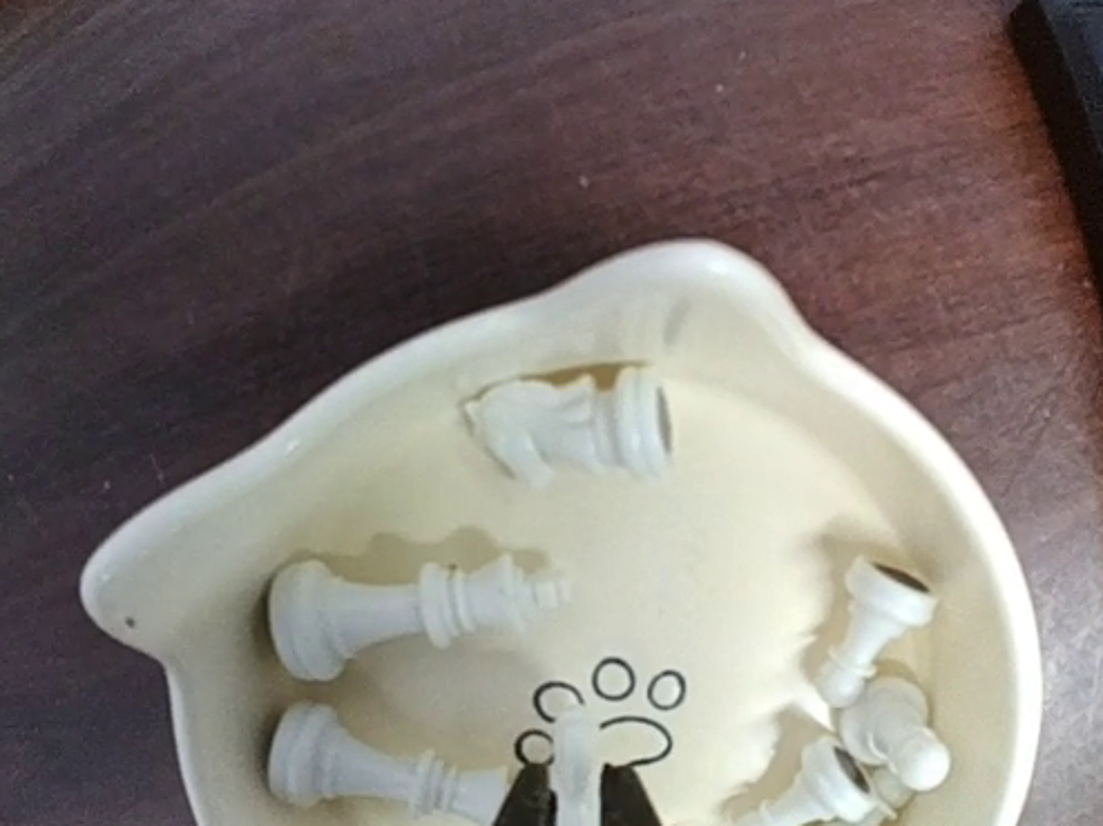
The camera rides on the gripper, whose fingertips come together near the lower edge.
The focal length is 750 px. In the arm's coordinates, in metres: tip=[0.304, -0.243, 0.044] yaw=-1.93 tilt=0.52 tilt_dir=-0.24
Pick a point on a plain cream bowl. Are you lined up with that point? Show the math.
Plain cream bowl: pixel (708, 570)
Spot straight below the gripper: (589, 741)
Offset right in the image ~ 0.019 m
Offset up in the image ~ 0.029 m
Image right, in the arm's axes = (cos(yaw), sin(yaw)) = (cos(-1.93), sin(-1.93)) = (-0.352, -0.936)
Image up, in the arm's axes = (-sin(yaw), cos(yaw)) = (0.936, -0.352)
Move = offset right * image right + offset up * image up = 0.019 * (-0.352, -0.936) + 0.029 * (0.936, -0.352) = (0.020, -0.028) m
Goal = tip + move = (0.304, -0.243) + (0.020, -0.028) = (0.324, -0.271) m
Distance to move = sqrt(0.020**2 + (-0.028)**2) = 0.034 m
Lined up (within 0.02 m)? 0.034 >= 0.02, so no
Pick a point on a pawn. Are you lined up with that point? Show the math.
Pawn: pixel (892, 603)
Spot straight below the gripper: (589, 741)
Offset right in the image ~ 0.047 m
Offset up in the image ~ 0.024 m
Image right, in the arm's axes = (cos(yaw), sin(yaw)) = (cos(-1.93), sin(-1.93)) = (-0.352, -0.936)
Image up, in the arm's axes = (-sin(yaw), cos(yaw)) = (0.936, -0.352)
Move = offset right * image right + offset up * image up = 0.047 * (-0.352, -0.936) + 0.024 * (0.936, -0.352) = (0.006, -0.052) m
Goal = tip + move = (0.304, -0.243) + (0.006, -0.052) = (0.310, -0.295) m
Distance to move = sqrt(0.006**2 + (-0.052)**2) = 0.052 m
Lined up (within 0.02 m)? 0.052 >= 0.02, so no
